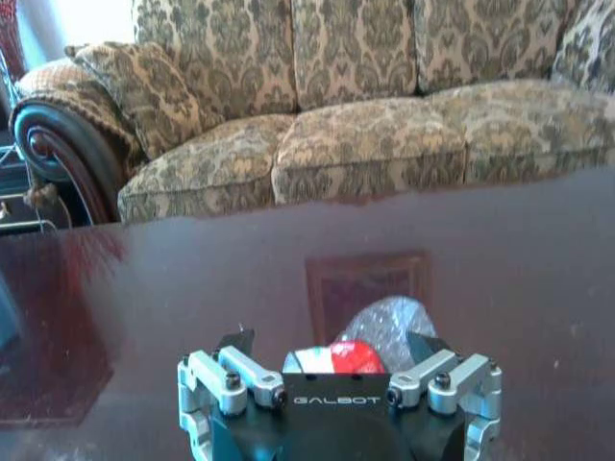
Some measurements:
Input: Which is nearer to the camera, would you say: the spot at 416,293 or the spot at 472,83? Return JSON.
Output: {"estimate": "spot at 416,293"}
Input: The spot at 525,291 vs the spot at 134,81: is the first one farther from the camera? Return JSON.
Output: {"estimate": false}
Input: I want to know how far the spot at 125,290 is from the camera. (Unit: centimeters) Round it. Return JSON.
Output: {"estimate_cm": 45}
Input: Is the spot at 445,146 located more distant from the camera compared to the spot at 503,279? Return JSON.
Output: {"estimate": true}
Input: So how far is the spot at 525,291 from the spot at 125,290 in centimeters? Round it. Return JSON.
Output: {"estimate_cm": 51}
